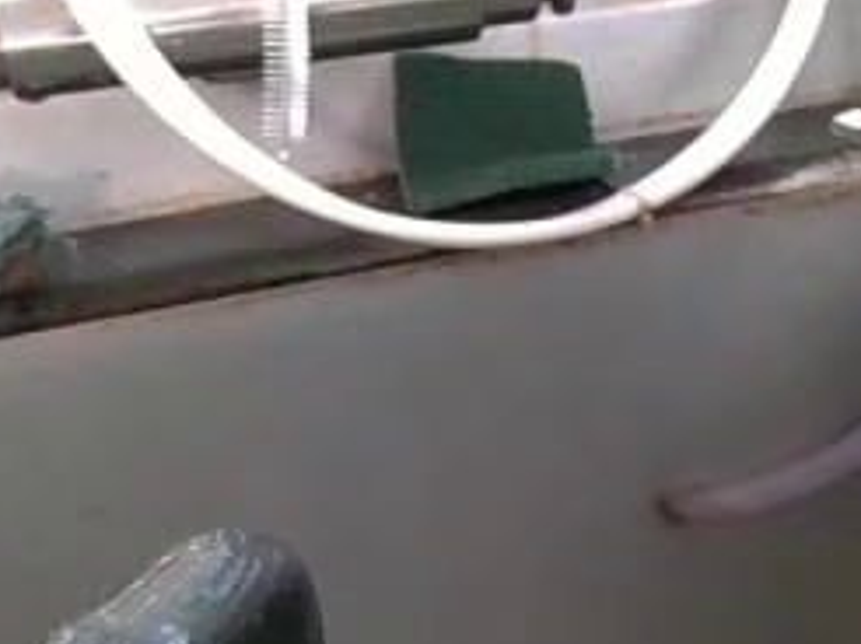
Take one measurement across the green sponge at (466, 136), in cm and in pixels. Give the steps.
Real size ≈ 6.2 cm
Edges: (397, 136), (596, 136)
Size in pixels = 596 − 397 = 199 px
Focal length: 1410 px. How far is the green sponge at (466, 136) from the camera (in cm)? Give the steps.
Distance from the camera = focal length × real size / size in pixels = 1410 × 6.2 / 199 = 43.9 cm
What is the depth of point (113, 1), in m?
0.36
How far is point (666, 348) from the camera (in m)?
0.43
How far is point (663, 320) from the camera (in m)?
0.43
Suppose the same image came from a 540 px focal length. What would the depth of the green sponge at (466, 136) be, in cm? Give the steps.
Distance from the camera = focal length × real size / size in pixels = 540 × 6.2 / 199 = 16.8 cm
